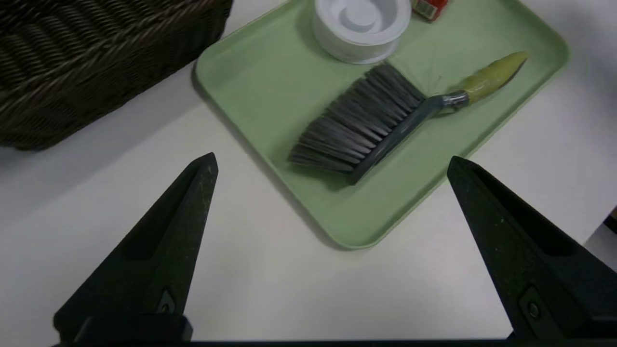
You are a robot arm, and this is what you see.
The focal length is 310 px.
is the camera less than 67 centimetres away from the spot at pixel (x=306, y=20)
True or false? True.
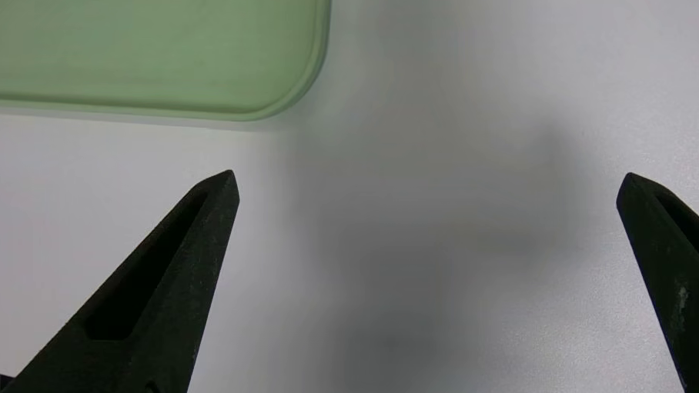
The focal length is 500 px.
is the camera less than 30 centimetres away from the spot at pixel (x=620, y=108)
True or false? True.
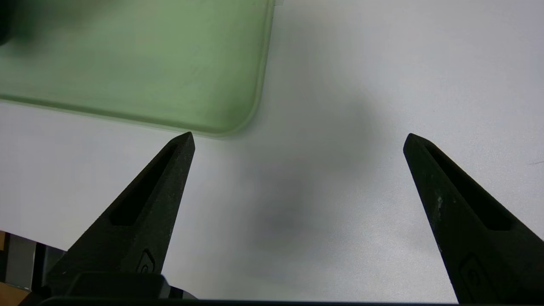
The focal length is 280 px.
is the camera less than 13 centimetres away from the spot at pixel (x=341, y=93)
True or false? False.
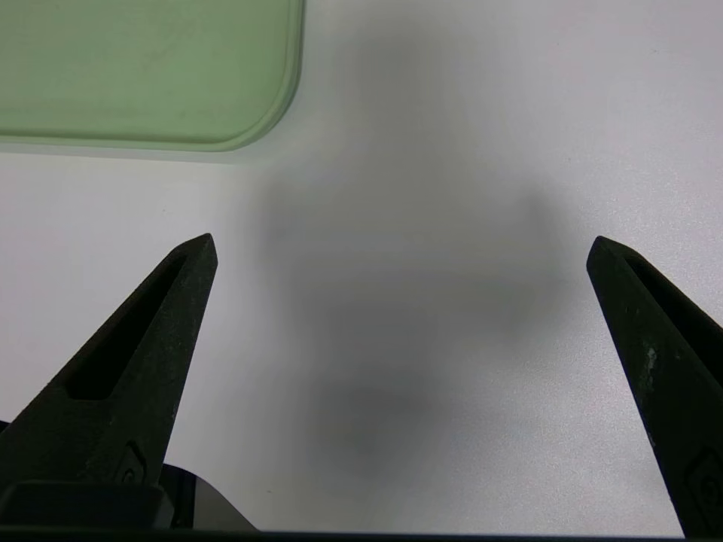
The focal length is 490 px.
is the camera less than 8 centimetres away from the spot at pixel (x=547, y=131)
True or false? False.
